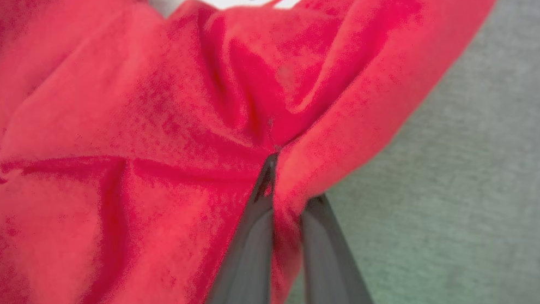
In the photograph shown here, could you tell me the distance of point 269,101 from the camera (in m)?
0.10

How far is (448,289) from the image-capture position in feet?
0.29

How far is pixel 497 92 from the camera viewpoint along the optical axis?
3.57 inches

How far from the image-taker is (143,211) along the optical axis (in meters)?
0.11

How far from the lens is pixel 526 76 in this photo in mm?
89

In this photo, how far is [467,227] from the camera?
89 mm

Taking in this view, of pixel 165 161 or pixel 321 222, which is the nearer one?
pixel 321 222

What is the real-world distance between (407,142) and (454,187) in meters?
0.02

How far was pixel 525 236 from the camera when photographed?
8.5 centimetres

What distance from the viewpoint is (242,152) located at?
0.333ft

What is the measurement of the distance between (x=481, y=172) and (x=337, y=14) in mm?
77

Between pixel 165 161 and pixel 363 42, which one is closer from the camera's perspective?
pixel 363 42

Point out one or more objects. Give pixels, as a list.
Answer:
- red garment (126, 115)

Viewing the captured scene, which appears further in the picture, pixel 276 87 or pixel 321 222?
pixel 276 87

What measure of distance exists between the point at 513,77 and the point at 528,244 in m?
0.06

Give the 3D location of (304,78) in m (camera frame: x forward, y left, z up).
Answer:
(0.092, -0.012, 0.026)

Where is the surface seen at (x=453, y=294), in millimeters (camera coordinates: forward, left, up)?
(88, -63, -49)
